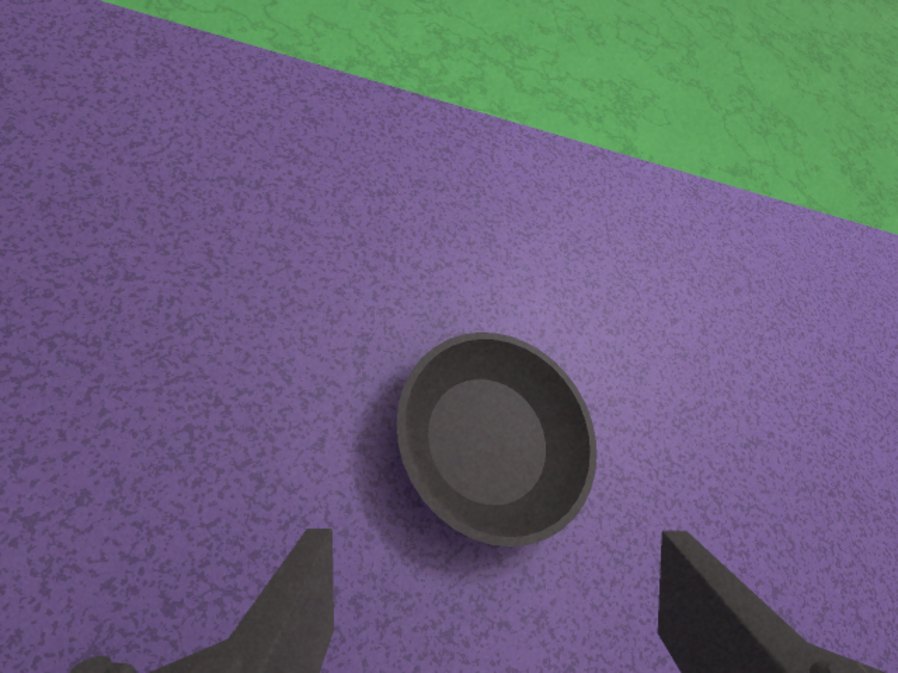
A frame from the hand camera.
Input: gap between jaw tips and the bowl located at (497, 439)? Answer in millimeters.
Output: 92
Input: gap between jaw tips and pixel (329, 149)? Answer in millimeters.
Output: 201
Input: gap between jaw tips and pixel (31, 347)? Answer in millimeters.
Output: 161
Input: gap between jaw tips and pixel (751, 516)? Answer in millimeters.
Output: 175
